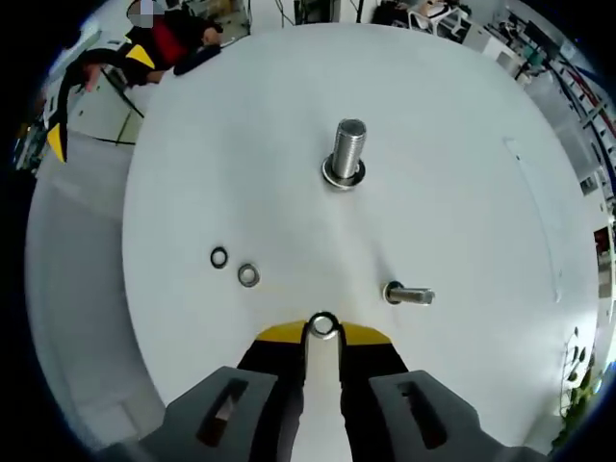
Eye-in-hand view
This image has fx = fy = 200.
Which is closer to the camera if you compare pixel <286, 149> and pixel <425, 309>? -> Pixel <425, 309> is nearer the lens.
What distance is pixel <315, 403> from the camera at (inches)? -> It's about 5 inches away.
Could you estimate how far pixel <377, 295> is from the camera (inches)? -> Close to 6 inches.
Figure out whether pixel <237, 327> or pixel <360, 340> is nearer the camera. -> Pixel <360, 340> sits closer.
